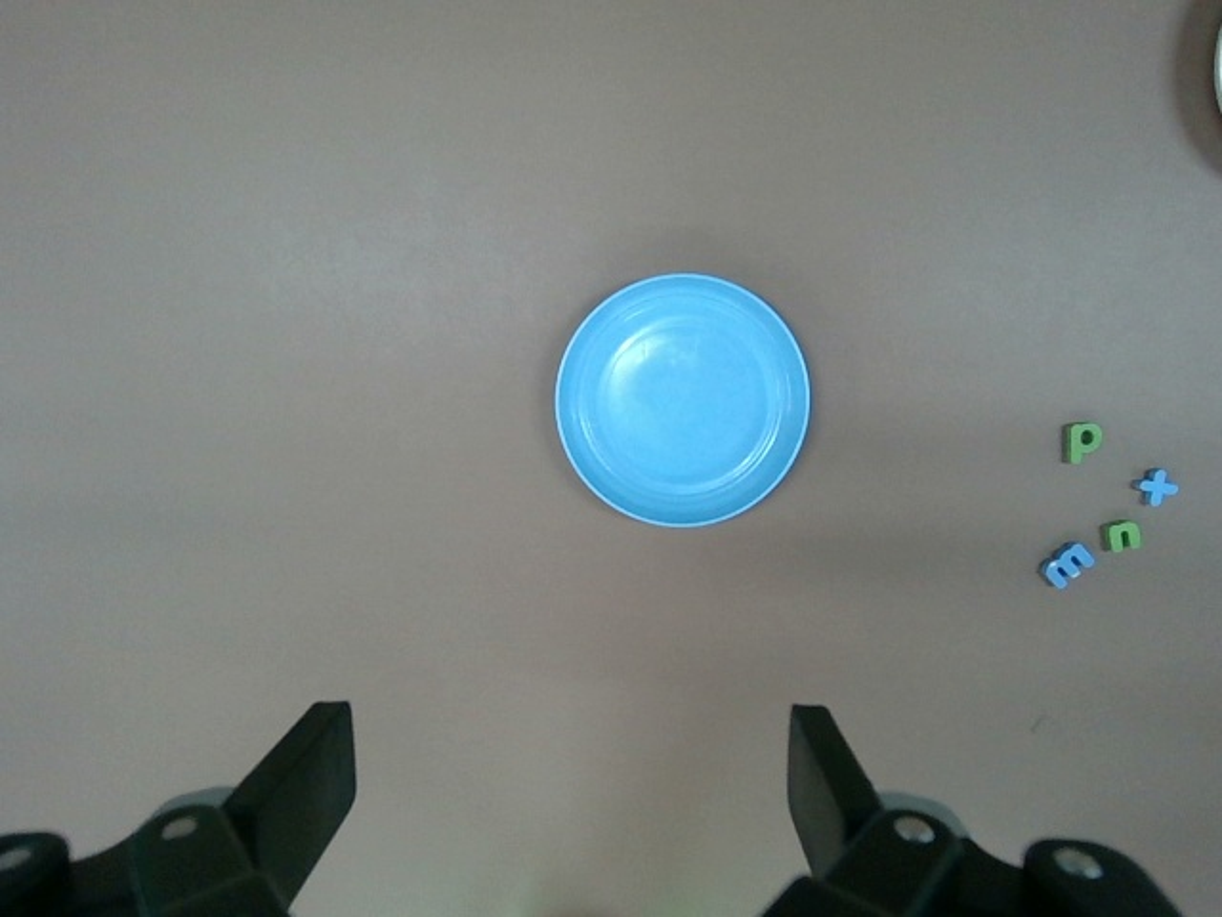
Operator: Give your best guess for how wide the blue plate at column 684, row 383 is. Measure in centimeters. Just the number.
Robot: 20.0
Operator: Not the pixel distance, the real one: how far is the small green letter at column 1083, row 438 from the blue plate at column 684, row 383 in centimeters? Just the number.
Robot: 32.9
